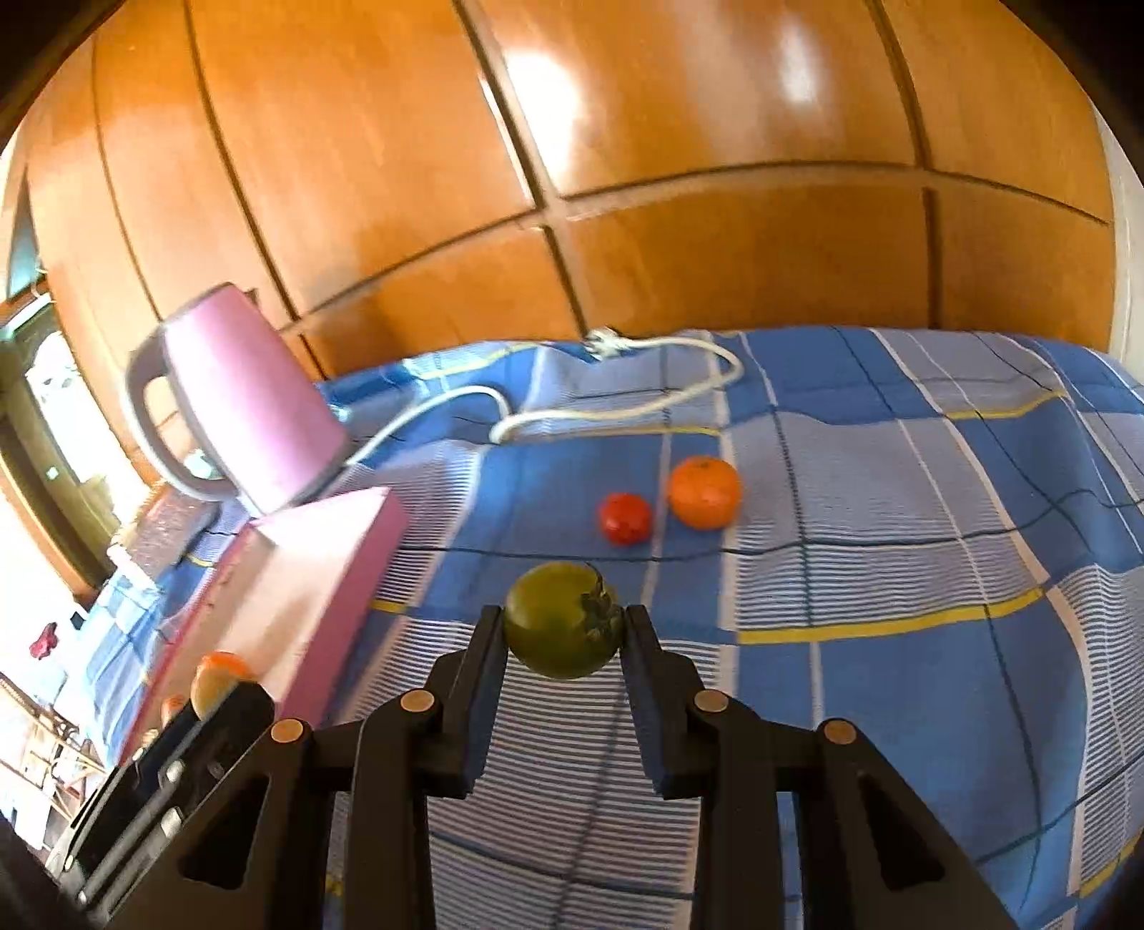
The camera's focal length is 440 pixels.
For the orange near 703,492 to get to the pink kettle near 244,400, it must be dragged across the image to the left.
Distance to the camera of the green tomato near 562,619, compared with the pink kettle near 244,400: closer.
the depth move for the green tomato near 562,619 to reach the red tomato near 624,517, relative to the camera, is farther
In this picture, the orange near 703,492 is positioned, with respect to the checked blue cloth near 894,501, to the left.
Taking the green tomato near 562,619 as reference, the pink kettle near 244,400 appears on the left side in the photo.
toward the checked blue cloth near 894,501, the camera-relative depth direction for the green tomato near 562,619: farther
